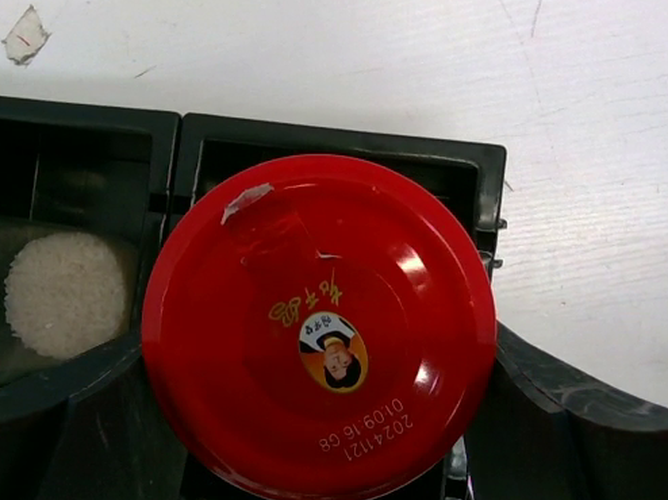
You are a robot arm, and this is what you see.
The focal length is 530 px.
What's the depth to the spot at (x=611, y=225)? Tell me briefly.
Approximately 26 centimeters.
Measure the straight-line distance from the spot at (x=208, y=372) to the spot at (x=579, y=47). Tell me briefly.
Looks like 25 centimeters.
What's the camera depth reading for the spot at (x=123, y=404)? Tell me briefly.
10 centimeters, roughly.
